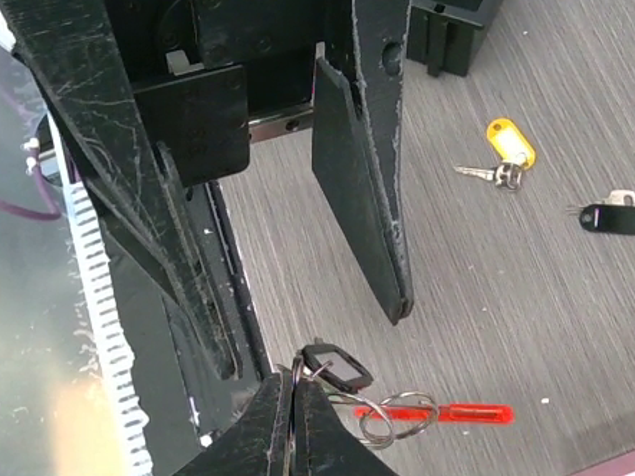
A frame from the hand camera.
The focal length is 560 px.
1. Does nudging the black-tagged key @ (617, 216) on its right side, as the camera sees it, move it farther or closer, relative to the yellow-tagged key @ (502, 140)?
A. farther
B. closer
B. closer
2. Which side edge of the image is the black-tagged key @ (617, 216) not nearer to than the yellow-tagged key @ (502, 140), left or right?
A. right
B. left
B. left
